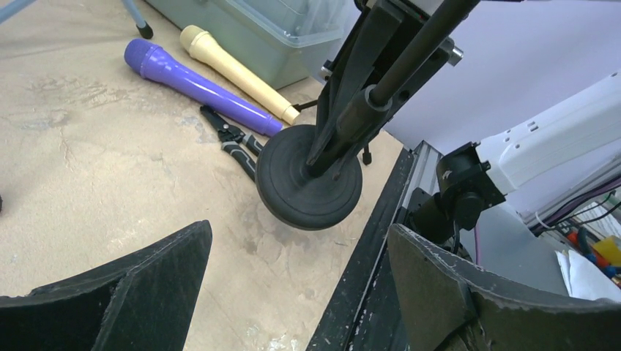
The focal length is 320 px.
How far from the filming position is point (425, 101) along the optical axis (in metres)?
0.689

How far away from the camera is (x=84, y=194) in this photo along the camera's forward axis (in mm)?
301

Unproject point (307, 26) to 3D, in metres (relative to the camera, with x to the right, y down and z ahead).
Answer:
(-0.012, -0.236, 0.494)

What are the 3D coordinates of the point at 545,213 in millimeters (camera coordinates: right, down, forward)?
(489, 77, 663)

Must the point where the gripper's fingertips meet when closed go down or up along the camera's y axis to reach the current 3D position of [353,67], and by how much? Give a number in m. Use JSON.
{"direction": "up", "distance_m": 0.104}

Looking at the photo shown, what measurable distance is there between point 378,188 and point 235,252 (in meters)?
0.286

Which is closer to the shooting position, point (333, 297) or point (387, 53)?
point (387, 53)

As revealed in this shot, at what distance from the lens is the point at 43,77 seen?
0.369 m

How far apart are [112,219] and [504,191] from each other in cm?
43.9

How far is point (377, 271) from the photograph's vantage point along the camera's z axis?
411mm

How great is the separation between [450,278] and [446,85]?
65.5 centimetres

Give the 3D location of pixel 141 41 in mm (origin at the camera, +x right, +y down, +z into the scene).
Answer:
(-234, -183, 423)

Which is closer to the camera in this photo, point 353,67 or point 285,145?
point 353,67

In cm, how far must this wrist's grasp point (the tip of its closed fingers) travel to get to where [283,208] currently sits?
13.5

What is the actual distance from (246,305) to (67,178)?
213 millimetres

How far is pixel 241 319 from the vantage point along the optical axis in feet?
0.961

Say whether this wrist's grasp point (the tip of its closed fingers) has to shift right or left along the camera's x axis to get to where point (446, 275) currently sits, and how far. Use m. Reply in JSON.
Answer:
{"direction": "right", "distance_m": 0.043}

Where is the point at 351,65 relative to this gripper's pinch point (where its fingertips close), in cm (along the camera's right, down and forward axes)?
(3.4, -10.5, 8.1)

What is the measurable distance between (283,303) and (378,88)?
24.0 centimetres

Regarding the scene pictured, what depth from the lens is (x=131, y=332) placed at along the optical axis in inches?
3.25

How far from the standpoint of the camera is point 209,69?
533mm

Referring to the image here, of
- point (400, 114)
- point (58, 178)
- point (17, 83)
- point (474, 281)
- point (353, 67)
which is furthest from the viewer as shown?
point (400, 114)

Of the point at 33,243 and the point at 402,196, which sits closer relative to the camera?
the point at 33,243

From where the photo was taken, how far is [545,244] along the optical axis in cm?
66.7

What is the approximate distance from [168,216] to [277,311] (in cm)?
14.8

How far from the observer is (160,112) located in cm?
41.6

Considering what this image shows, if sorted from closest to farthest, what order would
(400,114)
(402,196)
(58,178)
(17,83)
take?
(58,178) → (17,83) → (402,196) → (400,114)
